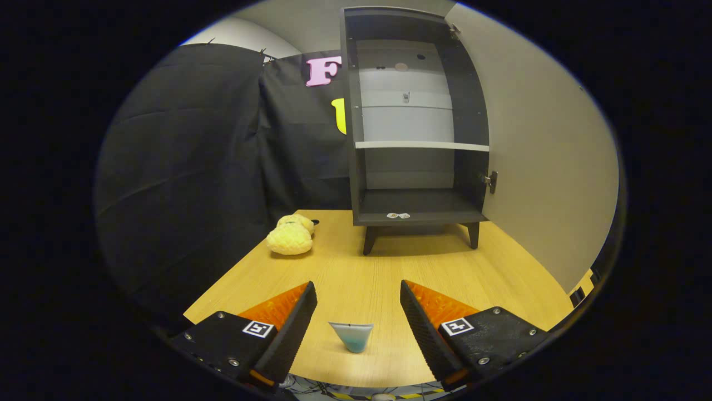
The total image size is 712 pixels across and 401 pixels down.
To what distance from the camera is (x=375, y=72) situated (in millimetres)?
496

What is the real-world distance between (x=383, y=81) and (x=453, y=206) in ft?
1.819

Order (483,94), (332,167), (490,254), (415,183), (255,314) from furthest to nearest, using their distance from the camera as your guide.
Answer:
(332,167) → (415,183) → (490,254) → (483,94) → (255,314)

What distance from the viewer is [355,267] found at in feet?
1.353

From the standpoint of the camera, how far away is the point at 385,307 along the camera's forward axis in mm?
289

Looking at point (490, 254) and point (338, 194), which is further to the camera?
point (338, 194)

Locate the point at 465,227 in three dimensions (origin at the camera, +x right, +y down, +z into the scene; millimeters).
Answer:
(365, 78, 556)

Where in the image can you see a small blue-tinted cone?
[351,336]

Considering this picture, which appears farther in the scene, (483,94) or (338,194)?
(338,194)

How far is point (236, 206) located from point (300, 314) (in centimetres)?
87.7

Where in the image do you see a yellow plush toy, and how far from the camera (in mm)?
[291, 235], 437 mm

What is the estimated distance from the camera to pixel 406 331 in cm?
22.9

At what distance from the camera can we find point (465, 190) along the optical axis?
50.4 cm

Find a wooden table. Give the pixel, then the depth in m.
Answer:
(501,279), 0.301 m

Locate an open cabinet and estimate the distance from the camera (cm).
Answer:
[415,117], 54.8 cm

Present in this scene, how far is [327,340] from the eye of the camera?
0.218 metres

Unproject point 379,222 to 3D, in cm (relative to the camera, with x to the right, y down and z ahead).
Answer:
(4.2, 3.7, 40.1)

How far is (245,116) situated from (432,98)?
902 mm

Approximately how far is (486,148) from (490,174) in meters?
0.069

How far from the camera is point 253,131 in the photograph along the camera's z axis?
0.791m

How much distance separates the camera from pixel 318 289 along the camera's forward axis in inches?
13.33
